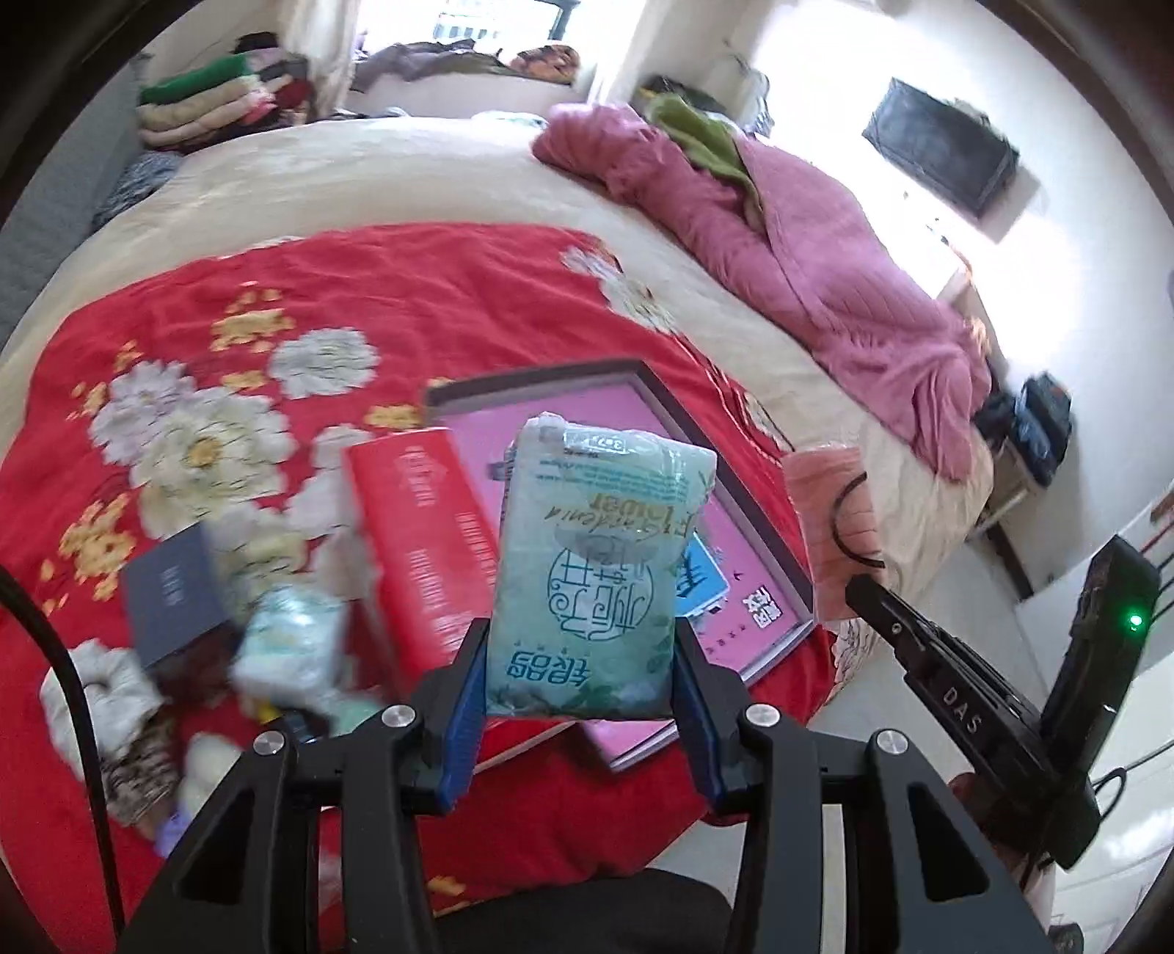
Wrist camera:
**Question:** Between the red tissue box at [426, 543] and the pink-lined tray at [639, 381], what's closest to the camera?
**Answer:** the red tissue box

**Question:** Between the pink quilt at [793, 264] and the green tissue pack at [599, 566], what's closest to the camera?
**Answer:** the green tissue pack

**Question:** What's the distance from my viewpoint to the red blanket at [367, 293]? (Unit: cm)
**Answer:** approximately 42.0cm

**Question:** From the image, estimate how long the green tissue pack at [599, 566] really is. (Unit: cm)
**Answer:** approximately 7.1cm

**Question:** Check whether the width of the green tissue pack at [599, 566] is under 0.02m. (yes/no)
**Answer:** no

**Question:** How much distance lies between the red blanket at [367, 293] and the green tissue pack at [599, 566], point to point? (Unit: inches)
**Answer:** approximately 18.7in

